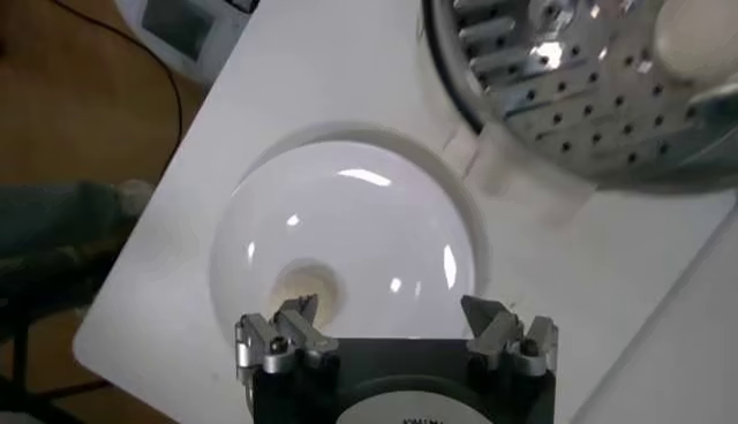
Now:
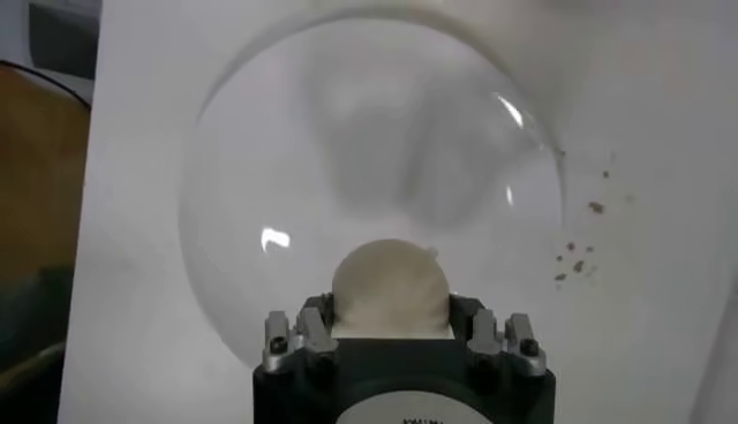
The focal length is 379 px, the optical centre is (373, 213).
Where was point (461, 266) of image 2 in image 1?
[391, 326]
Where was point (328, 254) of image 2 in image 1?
[305, 283]
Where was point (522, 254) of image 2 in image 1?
[435, 334]
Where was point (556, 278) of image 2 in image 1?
hidden
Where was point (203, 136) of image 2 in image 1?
[253, 180]
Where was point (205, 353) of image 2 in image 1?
[197, 316]
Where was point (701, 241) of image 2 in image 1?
[563, 372]
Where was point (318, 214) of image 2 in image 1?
[308, 255]
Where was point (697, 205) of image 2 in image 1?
[568, 347]
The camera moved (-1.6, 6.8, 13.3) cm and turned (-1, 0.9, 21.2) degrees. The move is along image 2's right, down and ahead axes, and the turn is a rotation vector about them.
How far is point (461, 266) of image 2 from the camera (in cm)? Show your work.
In image 1: (391, 326)
Lens distortion: small
Without the rotation = (391, 326) rotated by (1, -0.9, -21.2) degrees = (423, 306)
Parallax in y = 306 - 266 = 40 px
Pixels from centre = 306 - 213 = 93 px
Depth = (focal length * move down - pixels from centre * move ahead) / parallax = (379 * 6.8 - 93 * 13.3) / 40 = (2577.2 - 1236.9) / 40 = 1340.3 / 40 = 33.5 cm
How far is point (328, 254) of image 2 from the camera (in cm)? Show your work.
In image 1: (305, 283)
Lens distortion: small
Without the rotation = (305, 283) rotated by (1, -0.9, -21.2) degrees = (328, 297)
Parallax in y = 297 - 254 = 43 px
Pixels from centre = 297 - 213 = 84 px
Depth = (focal length * move down - pixels from centre * move ahead) / parallax = (379 * 6.8 - 84 * 13.3) / 43 = (2577.2 - 1117.2) / 43 = 1460 / 43 = 34.0 cm
